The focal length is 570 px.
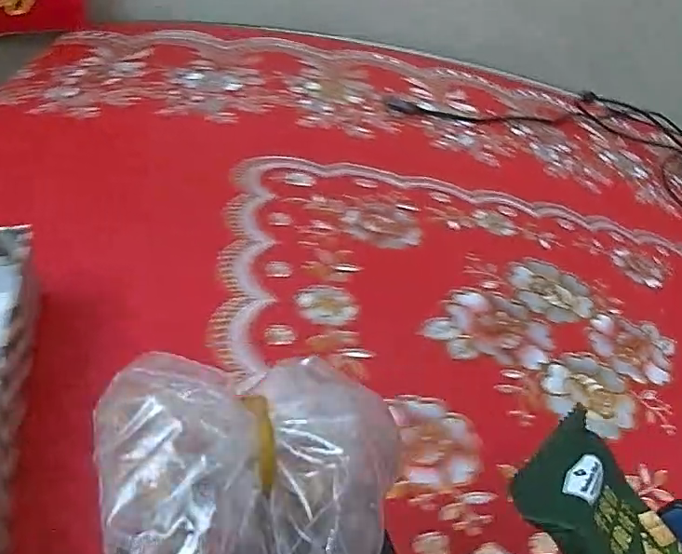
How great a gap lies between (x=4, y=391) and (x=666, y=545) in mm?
215

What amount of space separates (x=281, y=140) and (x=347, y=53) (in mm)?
245

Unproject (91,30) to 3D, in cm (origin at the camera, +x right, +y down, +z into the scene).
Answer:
(-25.8, -28.5, 54.8)

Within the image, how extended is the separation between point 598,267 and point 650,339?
0.211ft

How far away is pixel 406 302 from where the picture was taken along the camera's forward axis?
0.285 metres

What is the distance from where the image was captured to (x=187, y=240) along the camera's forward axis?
0.288 meters

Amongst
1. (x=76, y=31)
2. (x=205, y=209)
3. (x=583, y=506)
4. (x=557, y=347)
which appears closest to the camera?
(x=583, y=506)

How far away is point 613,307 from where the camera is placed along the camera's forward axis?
331mm

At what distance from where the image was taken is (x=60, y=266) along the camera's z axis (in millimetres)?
255

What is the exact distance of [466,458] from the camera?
22.0cm

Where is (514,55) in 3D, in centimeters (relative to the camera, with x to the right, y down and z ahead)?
(22.1, -28.1, 65.8)

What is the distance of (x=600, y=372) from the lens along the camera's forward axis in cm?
28.1

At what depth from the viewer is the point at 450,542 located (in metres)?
0.189

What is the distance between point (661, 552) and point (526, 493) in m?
0.054

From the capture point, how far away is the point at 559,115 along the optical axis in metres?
0.591

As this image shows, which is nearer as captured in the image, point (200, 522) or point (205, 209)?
point (200, 522)

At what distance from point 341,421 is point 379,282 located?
197mm

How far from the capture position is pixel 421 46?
65.1 cm

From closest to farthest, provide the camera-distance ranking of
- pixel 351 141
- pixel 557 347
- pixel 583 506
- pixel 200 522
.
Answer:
pixel 200 522, pixel 583 506, pixel 557 347, pixel 351 141

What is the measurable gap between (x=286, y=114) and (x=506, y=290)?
0.218 m

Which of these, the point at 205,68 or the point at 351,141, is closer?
the point at 351,141

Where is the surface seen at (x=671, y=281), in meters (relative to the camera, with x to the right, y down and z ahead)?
(0.250, -0.007, 0.380)

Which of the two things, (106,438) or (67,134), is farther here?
(67,134)
